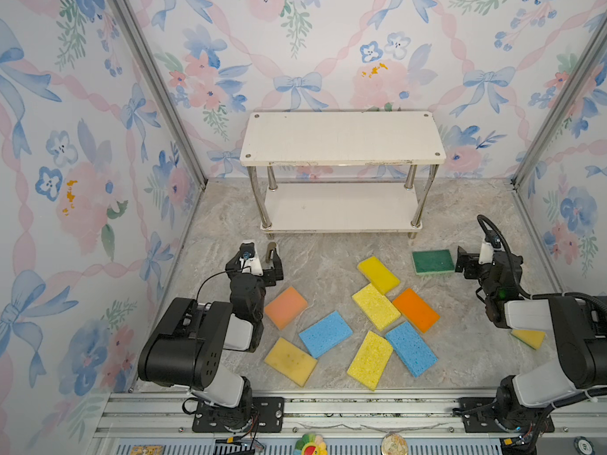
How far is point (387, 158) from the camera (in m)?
0.797
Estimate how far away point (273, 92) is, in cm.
99.6
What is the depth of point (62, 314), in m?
0.632
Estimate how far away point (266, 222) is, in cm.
100.0
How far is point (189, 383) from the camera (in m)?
0.448
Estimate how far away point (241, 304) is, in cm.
68.9
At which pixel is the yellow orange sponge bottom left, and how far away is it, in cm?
(296, 364), 81.3 cm
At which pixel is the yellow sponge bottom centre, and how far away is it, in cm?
(371, 360), 82.2 cm
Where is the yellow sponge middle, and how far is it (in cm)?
(379, 308), 90.7 cm
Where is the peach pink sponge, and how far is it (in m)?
(284, 310), 0.903 m
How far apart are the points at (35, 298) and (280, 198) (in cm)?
65.2
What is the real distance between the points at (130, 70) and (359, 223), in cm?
74.8
